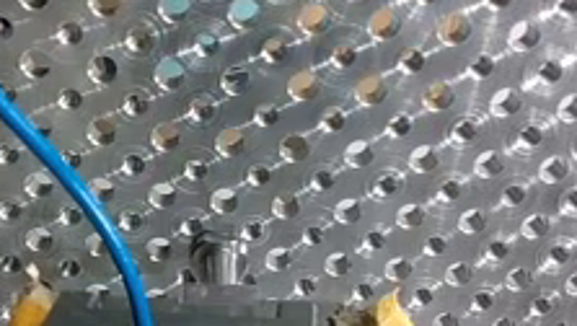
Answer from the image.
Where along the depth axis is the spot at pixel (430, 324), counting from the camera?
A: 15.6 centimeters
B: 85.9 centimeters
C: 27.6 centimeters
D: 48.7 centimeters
C
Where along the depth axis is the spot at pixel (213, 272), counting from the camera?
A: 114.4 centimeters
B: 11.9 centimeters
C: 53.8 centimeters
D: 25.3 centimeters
D
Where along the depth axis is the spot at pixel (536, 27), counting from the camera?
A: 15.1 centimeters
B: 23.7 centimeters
B
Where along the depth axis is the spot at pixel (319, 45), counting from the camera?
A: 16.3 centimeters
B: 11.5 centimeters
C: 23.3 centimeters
C
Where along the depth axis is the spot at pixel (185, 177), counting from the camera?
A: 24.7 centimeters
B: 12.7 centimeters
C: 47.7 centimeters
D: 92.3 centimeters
A
